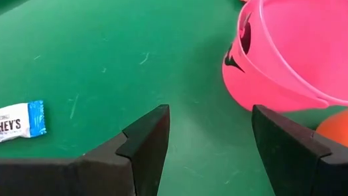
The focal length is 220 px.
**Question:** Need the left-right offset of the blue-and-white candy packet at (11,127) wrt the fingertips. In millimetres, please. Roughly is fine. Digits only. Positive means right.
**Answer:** -172

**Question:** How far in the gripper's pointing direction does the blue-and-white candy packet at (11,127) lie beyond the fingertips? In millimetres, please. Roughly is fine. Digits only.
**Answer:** 65

